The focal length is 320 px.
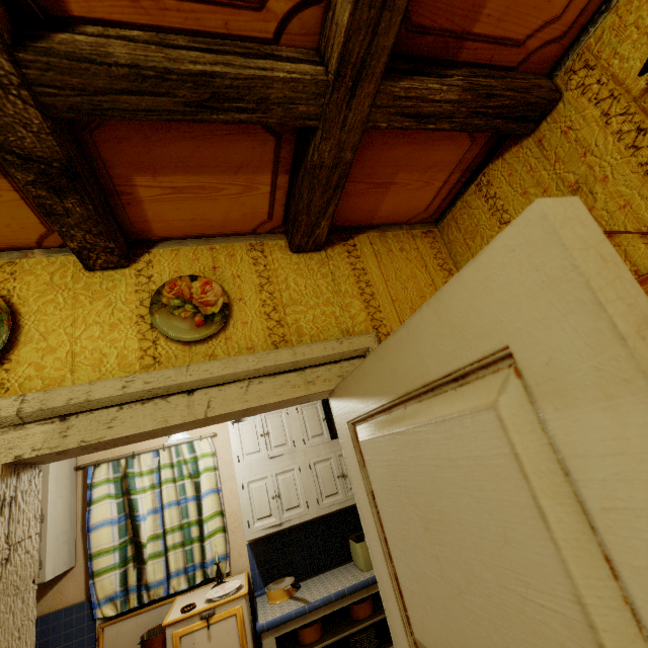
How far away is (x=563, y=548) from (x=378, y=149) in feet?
4.28

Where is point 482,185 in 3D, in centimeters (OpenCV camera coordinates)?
(74, -65, 152)

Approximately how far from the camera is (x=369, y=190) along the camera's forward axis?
1.48m

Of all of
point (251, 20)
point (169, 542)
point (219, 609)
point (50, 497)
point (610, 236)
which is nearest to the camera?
point (251, 20)

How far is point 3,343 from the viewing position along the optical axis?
3.59 ft

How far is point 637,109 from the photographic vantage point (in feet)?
3.14

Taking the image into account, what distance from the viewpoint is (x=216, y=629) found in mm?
2432

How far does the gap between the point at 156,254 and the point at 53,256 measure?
1.23 ft

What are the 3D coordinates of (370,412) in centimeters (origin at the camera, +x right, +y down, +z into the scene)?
(14, 27, 100)

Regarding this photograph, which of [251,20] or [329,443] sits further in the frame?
[329,443]

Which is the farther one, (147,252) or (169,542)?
(169,542)

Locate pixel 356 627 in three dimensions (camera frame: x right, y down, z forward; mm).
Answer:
(271, 2497, 2668)

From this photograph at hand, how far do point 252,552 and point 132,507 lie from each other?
1.22 m

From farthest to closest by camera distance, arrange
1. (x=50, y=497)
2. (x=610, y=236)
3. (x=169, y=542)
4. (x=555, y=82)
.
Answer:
(x=169, y=542)
(x=50, y=497)
(x=555, y=82)
(x=610, y=236)

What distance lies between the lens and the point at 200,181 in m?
1.20

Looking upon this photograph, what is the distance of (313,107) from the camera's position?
0.94 metres

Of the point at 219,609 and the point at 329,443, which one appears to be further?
the point at 329,443

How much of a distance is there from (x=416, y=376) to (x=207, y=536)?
130 inches

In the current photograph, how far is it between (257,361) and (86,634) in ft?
10.9

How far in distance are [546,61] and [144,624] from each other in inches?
177

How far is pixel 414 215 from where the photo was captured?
175 cm

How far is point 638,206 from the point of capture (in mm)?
987

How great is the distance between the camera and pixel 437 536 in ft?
2.40
